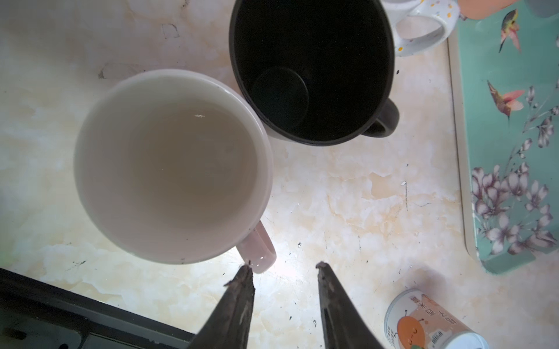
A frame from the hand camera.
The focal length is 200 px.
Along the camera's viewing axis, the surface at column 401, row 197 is 24 centimetres out.
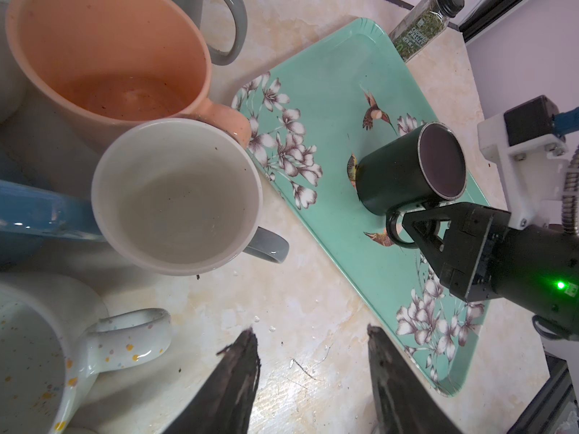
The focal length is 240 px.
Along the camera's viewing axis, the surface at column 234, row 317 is 23 centimetres out.
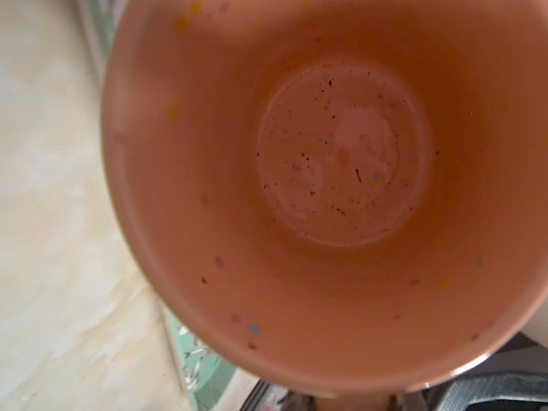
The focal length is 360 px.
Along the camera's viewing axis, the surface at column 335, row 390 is 7 centimetres out.
